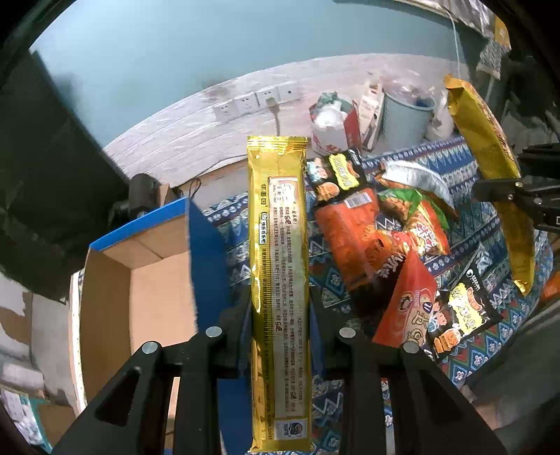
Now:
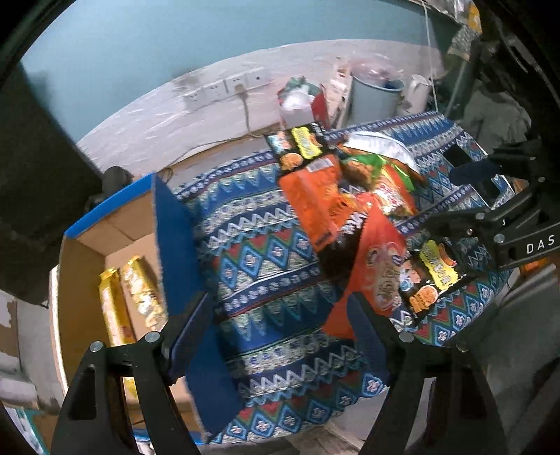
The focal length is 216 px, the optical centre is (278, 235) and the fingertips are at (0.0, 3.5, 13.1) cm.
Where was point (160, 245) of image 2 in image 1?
[193, 273]
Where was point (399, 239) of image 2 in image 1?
[432, 283]
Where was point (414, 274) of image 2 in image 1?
[442, 316]
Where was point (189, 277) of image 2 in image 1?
[220, 303]
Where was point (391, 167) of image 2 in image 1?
[428, 202]
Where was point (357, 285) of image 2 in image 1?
[387, 330]
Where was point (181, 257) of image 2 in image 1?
[213, 284]
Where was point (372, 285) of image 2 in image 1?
[401, 331]
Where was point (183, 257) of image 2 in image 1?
[214, 283]
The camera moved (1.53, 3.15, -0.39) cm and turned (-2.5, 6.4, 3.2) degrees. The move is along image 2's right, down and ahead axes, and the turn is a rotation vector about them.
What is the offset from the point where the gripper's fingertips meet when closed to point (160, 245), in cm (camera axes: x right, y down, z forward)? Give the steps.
Same point in image 1: (193, 273)
Lens distortion: too large to triangulate
Depth ~ 18.8 cm
Right of the camera ~ -11.5 cm
Down from the camera ~ 0.9 cm
From the fingertips = (right, down, depth) - fingertips = (-11.5, 0.9, 18.8) - (0.0, 3.5, 13.1) = (-11.5, -2.6, 5.7) cm
Between the fingers? no
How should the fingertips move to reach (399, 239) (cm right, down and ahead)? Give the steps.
Same point in image 1: (432, 283)
Lens distortion: too large to triangulate
Depth ~ 21.0 cm
Right of the camera ~ 13.3 cm
Down from the camera ~ 0.4 cm
From the fingertips = (right, down, depth) - fingertips = (13.3, 0.4, 21.0) - (0.0, 3.5, 13.1) = (13.3, -3.1, 7.9) cm
Between the fingers? no
